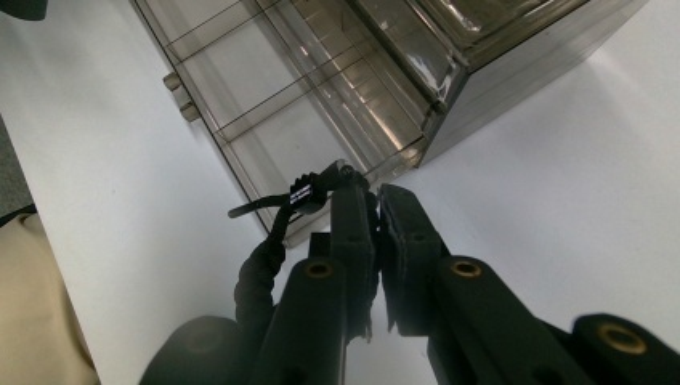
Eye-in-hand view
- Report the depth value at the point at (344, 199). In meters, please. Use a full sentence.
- Relative to the camera, the point at (344, 199) sits at a depth of 0.096 meters.
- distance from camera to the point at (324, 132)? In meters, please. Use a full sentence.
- The point at (324, 132) lies at roughly 0.219 meters from the camera.
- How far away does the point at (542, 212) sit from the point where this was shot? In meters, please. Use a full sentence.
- From the viewpoint of this photo, the point at (542, 212) is 0.199 meters away.
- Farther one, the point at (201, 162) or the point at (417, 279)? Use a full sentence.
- Of the point at (201, 162) and the point at (417, 279), the more remote from the camera is the point at (201, 162).
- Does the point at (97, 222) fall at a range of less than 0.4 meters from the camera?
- yes
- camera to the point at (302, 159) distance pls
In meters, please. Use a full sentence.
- The estimated depth of the point at (302, 159) from the camera is 0.216 meters.
